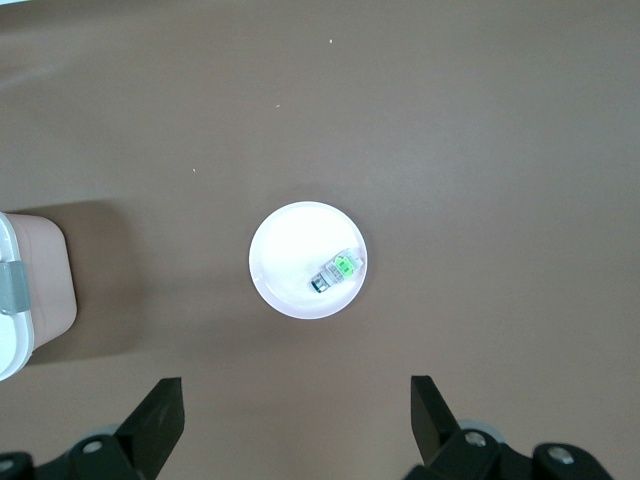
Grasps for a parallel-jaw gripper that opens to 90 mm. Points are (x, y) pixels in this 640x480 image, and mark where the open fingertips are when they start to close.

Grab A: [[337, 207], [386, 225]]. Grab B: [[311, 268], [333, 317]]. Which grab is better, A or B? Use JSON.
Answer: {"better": "B", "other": "finger_hits_object"}

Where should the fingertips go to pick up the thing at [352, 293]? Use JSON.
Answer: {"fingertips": [[316, 265], [336, 315]]}

